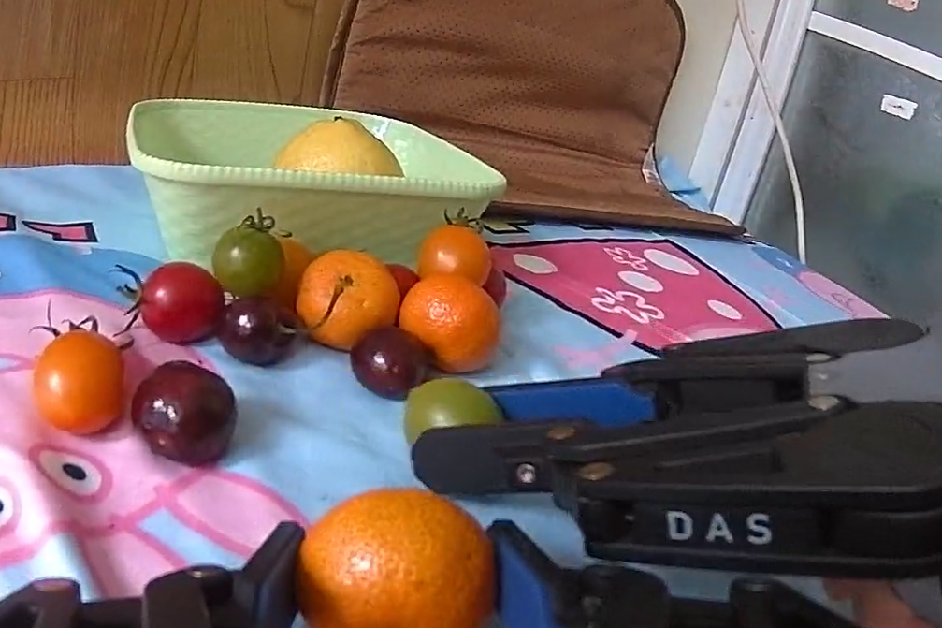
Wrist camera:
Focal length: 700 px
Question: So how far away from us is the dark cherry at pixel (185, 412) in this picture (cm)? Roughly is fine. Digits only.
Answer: 18

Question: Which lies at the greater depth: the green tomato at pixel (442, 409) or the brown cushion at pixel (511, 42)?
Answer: brown cushion

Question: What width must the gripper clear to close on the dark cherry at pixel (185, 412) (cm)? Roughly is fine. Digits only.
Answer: 3

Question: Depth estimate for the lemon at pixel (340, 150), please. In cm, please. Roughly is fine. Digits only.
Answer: 30

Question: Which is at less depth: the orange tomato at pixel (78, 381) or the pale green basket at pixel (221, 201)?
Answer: orange tomato

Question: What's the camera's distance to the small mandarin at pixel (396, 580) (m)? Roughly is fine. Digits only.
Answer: 0.12

